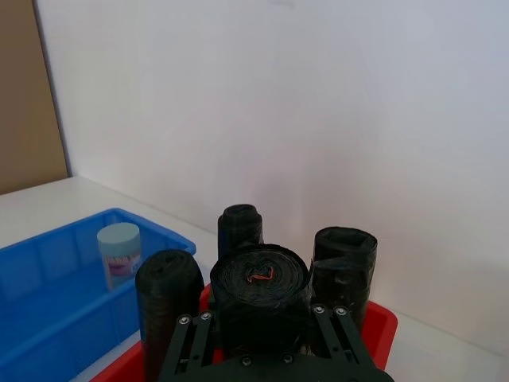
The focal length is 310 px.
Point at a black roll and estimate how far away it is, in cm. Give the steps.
Pixel: (260, 282)
Opposite edges: (215, 302), (310, 295)
Apparent span = sqrt((310 - 215)^2 + (302 - 295)^2) = 95 px
Actual span ≈ 4.0 cm
Distance from the camera = focal length * actual span / apparent span = 310 * 4.0 / 95 = 13.1 cm
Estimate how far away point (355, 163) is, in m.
0.373
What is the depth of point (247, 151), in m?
0.459
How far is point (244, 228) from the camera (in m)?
0.271
